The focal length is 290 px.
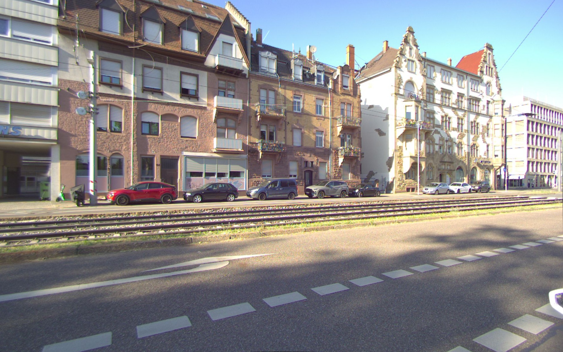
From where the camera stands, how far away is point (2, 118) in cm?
1924

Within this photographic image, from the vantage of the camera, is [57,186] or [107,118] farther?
[107,118]

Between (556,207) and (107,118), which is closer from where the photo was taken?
(556,207)

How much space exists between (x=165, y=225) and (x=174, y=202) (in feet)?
31.4

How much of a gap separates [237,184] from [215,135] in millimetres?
4871

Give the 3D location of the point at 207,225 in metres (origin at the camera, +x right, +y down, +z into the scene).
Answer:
(-2.71, 1.61, 10.21)

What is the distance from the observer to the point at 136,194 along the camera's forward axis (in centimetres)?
1906

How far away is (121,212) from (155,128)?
13382 millimetres

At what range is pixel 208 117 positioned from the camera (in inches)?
1025

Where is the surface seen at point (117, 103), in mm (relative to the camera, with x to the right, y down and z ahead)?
(-12916, -5609, 22472)

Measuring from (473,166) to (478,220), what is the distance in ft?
152

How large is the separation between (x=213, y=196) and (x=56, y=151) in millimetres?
11532

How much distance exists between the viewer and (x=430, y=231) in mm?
8048

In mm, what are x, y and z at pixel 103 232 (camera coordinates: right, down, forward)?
(-5431, 1572, 8725)

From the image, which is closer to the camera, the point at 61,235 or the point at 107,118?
the point at 61,235

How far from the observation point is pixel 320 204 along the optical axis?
58.7 feet

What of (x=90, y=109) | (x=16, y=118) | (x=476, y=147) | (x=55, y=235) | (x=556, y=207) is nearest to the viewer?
(x=55, y=235)

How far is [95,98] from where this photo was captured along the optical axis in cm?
2173

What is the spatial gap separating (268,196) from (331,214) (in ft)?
39.7

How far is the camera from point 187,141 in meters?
25.2

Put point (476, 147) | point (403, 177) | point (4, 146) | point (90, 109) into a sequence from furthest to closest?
point (476, 147)
point (403, 177)
point (4, 146)
point (90, 109)

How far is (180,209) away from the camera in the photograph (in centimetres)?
1374

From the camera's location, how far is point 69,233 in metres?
8.34
